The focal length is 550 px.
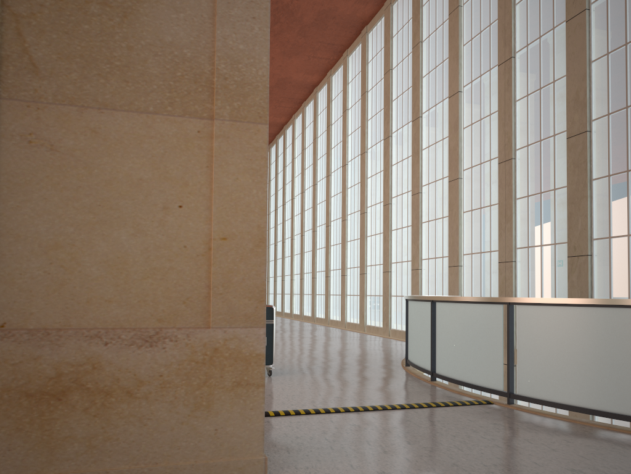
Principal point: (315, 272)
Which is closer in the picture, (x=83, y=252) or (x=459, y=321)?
(x=83, y=252)

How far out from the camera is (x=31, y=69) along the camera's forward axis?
498 cm

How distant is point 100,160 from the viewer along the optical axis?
5.13 m

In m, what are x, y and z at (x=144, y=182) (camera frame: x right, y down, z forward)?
(-1.64, -0.87, 5.24)

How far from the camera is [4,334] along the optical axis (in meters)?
4.82

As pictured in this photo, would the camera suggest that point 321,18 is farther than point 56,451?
Yes

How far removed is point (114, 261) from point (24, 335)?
1005mm

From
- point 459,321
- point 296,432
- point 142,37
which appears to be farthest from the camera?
point 459,321

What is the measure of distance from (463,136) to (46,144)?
1917cm

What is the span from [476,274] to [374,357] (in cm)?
727

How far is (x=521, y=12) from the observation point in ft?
60.6

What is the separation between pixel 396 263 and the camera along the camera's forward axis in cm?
2738

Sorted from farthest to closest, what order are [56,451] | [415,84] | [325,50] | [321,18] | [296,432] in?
[325,50]
[321,18]
[415,84]
[296,432]
[56,451]

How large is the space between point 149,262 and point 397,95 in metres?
24.8

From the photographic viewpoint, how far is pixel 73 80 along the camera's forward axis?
5.08 metres

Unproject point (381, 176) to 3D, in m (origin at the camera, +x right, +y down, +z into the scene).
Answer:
(3.58, -5.21, 29.44)

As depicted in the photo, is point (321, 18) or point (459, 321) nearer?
point (459, 321)

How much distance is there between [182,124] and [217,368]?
2.41m

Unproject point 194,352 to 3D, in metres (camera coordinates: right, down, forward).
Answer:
(-1.17, 0.77, 5.29)

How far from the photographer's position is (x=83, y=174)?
508 centimetres

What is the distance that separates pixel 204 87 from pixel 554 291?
1421cm

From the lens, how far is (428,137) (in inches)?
963

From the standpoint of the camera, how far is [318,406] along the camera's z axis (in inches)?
343
